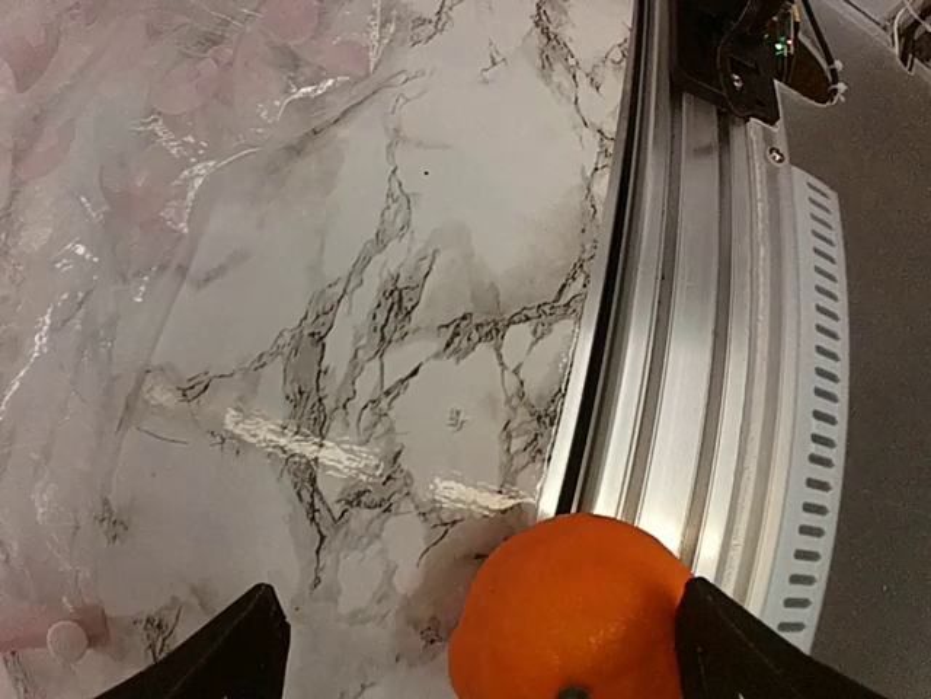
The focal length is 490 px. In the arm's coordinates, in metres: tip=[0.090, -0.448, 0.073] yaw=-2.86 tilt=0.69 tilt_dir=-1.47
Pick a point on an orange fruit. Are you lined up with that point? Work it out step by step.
Orange fruit: at (570, 605)
Spot straight below the gripper: (473, 604)
Offset right in the image ≈ 0.018 m
Offset up in the image ≈ 0.002 m
Image right, in the arm's axes = (cos(yaw), sin(yaw)) = (cos(-2.86), sin(-2.86)) = (-0.961, -0.278)
Image up, in the arm's axes = (-sin(yaw), cos(yaw)) = (0.278, -0.961)
Move = offset right × image right + offset up × image up = 0.018 × (-0.961, -0.278) + 0.002 × (0.278, -0.961) = (-0.017, -0.007) m
Goal = tip + move = (0.090, -0.448) + (-0.017, -0.007) = (0.073, -0.455) m
Distance to move = √((-0.017)² + (-0.007)²) = 0.018 m
Lined up (within 0.02 m)? 0.018 < 0.02, so yes
